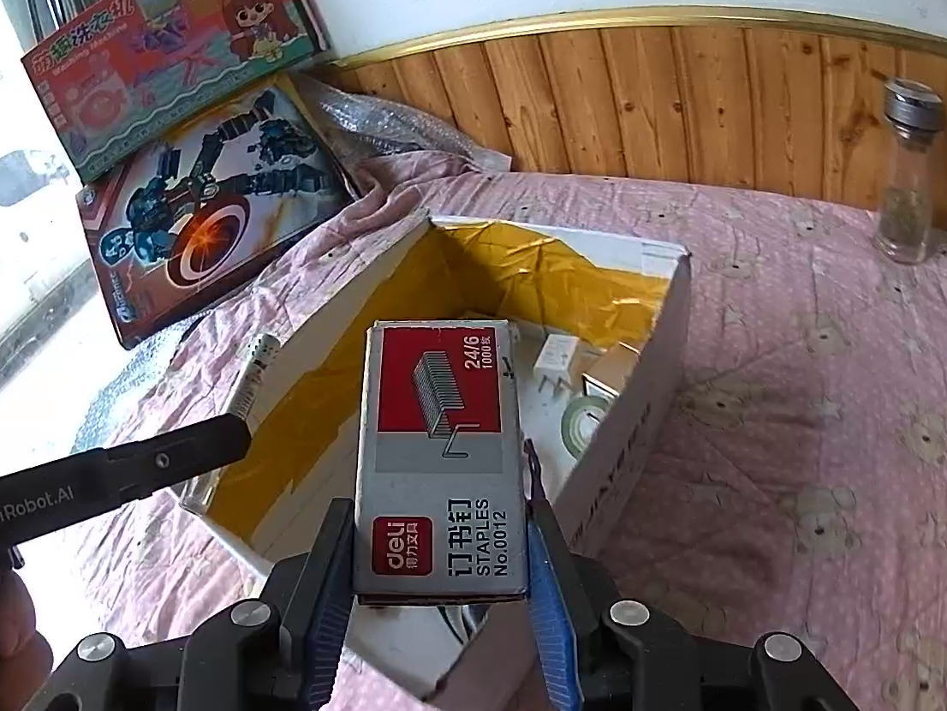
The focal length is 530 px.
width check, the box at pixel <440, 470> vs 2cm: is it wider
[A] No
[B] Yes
B
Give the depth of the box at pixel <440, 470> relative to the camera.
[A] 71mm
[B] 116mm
B
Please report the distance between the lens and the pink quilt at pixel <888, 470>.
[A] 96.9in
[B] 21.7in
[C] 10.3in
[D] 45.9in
C
